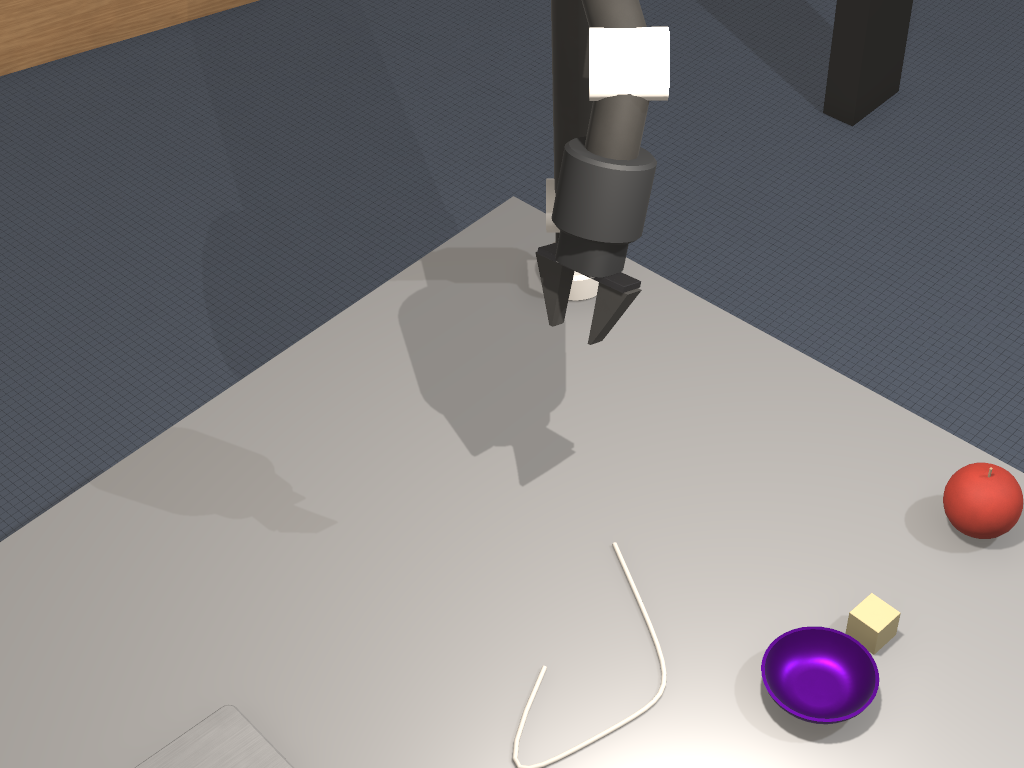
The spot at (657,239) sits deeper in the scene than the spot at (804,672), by 5.2 feet.
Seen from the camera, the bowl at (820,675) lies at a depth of 4.5 feet.
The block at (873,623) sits 4.5 feet from the camera.
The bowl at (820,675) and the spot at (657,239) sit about 5.5 feet from each other.
